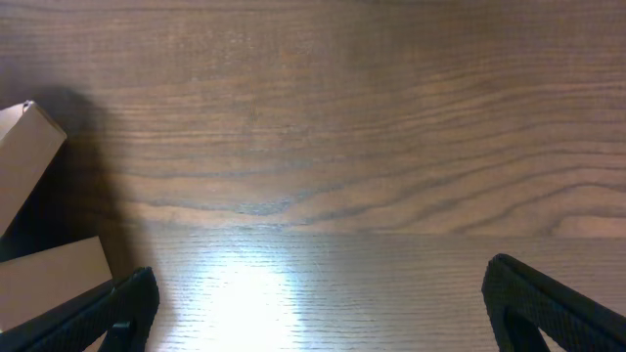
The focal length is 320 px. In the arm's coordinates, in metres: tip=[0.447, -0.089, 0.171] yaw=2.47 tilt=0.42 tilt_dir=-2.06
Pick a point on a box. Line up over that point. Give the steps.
Box: pixel (33, 137)
Going straight down, the gripper lands at: (328, 211)
Error right in the picture ≈ -0.243 m
Error up in the picture ≈ 0.063 m
Picture right, in the arm's axes = (cos(yaw), sin(yaw)) = (cos(2.47), sin(2.47)) = (-0.783, 0.622)
Picture up, in the arm's axes = (-sin(yaw), cos(yaw)) = (-0.622, -0.783)
Move = error right × picture right + error up × picture up = -0.243 × (-0.783, 0.622) + 0.063 × (-0.622, -0.783) = (0.151, -0.200) m
Goal = tip + move = (0.447, -0.089) + (0.151, -0.200) = (0.598, -0.289) m
Distance to move = √(0.151² + (-0.200)²) = 0.251 m
Already lined up (within 0.02 m)? 0.251 ≥ 0.02, so no
